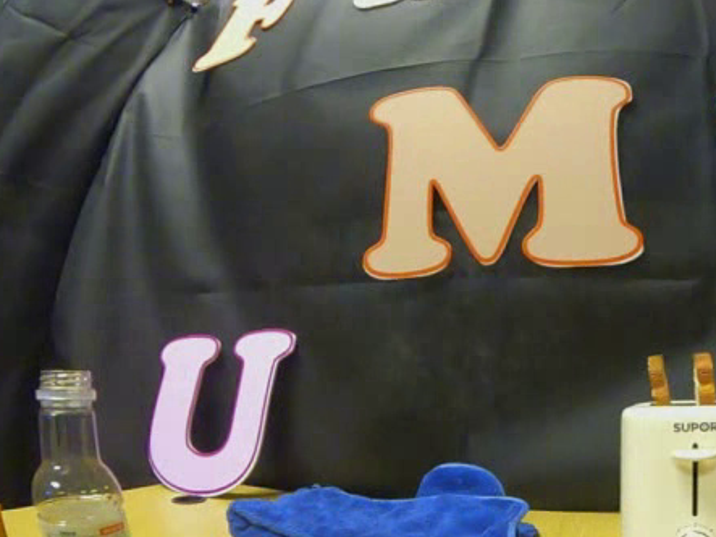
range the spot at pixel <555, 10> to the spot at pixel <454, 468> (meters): 0.837
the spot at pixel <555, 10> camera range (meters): 0.776
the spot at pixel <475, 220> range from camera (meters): 0.710
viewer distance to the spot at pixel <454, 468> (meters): 0.563
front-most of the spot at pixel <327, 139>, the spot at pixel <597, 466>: spot at pixel <597, 466>
